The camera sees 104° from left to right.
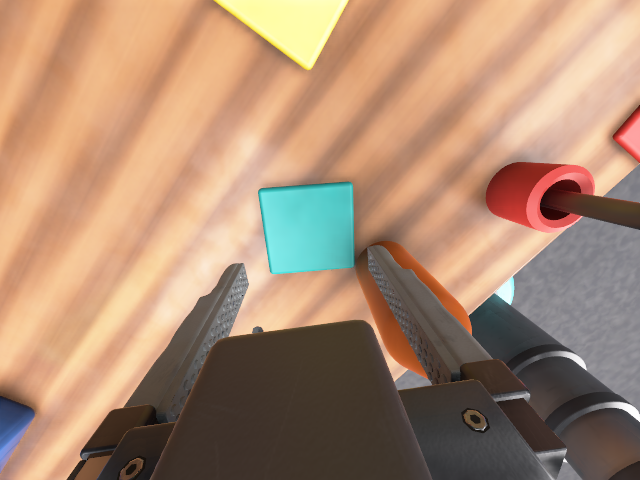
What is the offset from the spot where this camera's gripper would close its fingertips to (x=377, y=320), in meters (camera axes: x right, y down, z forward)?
(0.051, 0.042, 0.018)

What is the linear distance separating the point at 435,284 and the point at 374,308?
0.048 m

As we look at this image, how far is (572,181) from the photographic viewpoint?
204mm

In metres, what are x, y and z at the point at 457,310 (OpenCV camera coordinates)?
(0.087, 0.044, 0.158)

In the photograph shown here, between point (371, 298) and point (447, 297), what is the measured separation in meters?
0.058

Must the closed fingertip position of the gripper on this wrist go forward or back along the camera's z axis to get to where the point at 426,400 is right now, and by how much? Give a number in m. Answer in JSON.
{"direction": "back", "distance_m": 0.113}

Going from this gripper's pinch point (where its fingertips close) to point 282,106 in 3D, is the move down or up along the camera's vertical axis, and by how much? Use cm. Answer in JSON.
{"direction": "up", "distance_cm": 13.2}

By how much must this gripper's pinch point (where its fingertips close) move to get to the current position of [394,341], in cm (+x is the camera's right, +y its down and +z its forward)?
(5.6, 4.8, -0.6)

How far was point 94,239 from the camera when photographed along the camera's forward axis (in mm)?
247

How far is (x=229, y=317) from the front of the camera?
126mm

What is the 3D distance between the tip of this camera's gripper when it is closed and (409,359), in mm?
86

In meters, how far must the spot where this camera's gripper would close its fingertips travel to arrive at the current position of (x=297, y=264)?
0.092

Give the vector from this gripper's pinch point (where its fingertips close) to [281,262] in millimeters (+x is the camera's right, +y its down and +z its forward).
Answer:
(-31, 6, 89)

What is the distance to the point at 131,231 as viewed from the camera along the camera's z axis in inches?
9.70

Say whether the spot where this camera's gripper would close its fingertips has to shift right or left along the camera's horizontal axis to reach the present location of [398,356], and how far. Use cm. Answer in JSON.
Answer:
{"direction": "right", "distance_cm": 5.9}

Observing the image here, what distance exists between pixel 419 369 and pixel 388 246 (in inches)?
4.65

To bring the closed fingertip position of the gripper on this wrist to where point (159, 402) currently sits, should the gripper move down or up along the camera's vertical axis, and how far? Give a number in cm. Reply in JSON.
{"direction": "down", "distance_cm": 3.0}

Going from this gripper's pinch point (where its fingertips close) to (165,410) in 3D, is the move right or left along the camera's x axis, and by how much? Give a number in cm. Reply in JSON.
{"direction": "left", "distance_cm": 3.5}

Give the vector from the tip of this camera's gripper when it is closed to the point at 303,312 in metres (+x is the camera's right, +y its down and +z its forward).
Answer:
(-0.011, 0.066, 0.121)

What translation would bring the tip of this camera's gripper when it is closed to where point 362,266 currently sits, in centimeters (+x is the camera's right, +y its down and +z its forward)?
(5.0, 0.9, 7.6)
